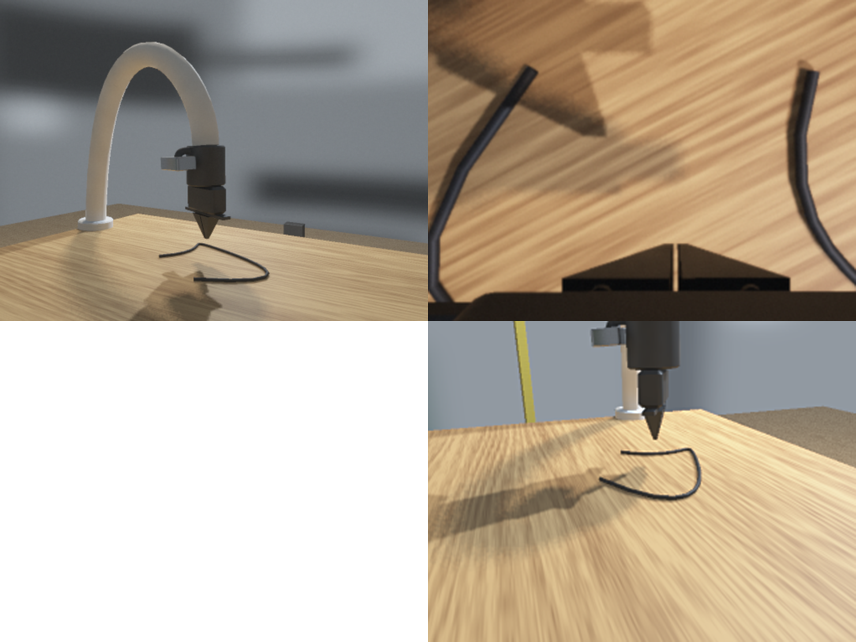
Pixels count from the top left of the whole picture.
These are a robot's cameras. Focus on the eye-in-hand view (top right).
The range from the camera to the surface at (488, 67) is one hundred seventy-nine millimetres.
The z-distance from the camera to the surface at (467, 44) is one hundred seventy-seven millimetres.
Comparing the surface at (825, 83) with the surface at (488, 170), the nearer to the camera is the surface at (825, 83).
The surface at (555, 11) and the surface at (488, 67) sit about forty-three millimetres from each other.
